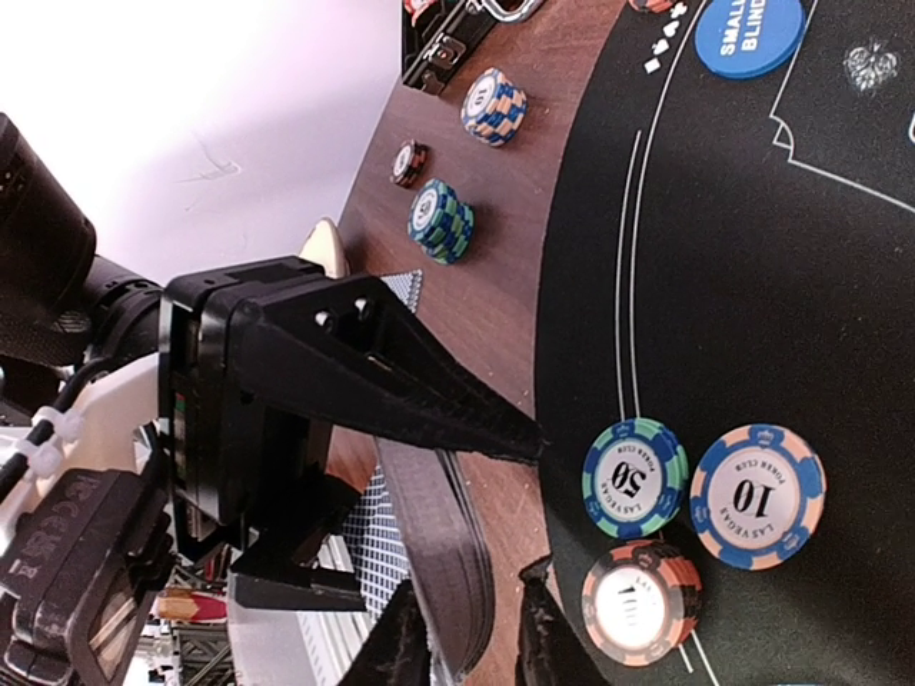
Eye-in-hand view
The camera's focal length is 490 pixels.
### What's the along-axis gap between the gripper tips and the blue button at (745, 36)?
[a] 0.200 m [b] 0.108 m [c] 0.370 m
b

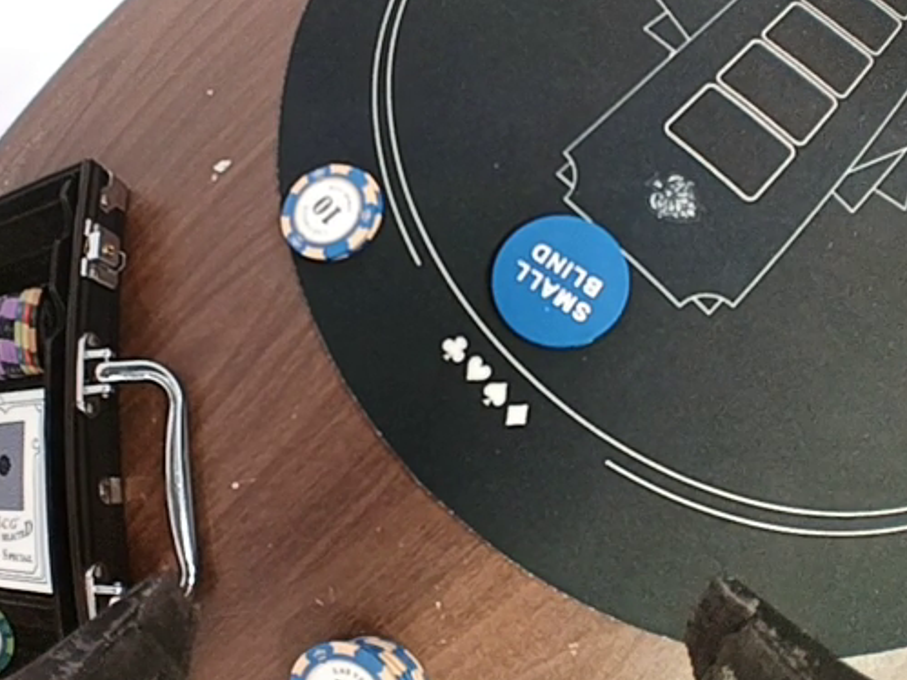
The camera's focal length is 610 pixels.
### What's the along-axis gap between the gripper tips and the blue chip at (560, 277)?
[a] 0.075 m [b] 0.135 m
b

